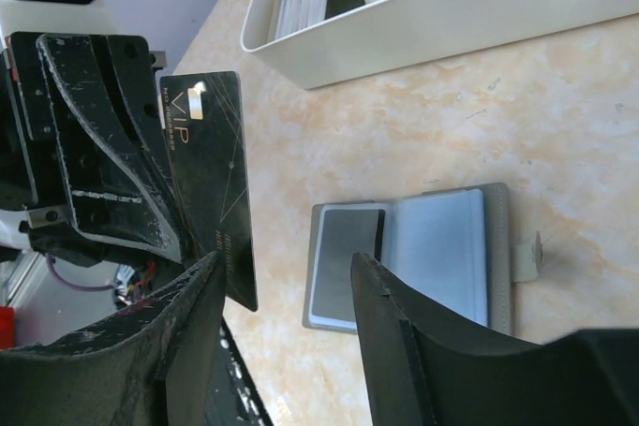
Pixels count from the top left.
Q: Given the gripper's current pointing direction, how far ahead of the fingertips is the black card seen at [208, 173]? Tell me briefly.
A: Roughly 2.4 cm.
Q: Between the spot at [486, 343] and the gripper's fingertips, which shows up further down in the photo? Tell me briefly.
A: In the photo, the spot at [486, 343] appears further down.
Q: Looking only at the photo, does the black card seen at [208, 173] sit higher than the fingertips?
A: Yes.
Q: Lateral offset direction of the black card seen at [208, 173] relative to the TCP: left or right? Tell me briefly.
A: The black card seen at [208, 173]? left.
